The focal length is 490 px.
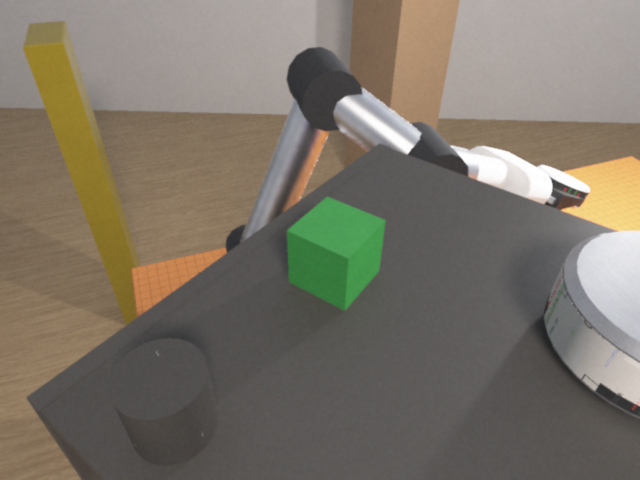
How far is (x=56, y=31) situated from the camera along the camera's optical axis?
4.116 feet

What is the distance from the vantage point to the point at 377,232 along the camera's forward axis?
225mm

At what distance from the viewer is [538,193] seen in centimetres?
61.3

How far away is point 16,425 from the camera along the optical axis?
1518mm

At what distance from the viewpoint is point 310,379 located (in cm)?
19.9

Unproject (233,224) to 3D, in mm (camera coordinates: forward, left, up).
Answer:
(2307, 411, 74)

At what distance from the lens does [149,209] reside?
94.07 inches

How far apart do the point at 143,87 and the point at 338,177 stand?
3168 millimetres

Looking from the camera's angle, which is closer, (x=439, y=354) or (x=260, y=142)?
(x=439, y=354)

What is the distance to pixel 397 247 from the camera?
0.865 feet

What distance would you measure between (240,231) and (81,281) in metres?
1.60

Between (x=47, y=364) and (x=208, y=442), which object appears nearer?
(x=208, y=442)

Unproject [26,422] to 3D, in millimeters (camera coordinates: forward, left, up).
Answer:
(1526, 923, -574)

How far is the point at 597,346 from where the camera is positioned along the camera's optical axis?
0.18 m

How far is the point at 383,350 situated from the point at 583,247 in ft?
0.32

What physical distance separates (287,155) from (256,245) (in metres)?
0.32

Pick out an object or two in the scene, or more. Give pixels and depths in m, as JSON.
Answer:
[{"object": "cube", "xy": [335, 251], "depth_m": 0.211}]

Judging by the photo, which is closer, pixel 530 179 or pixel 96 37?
pixel 530 179
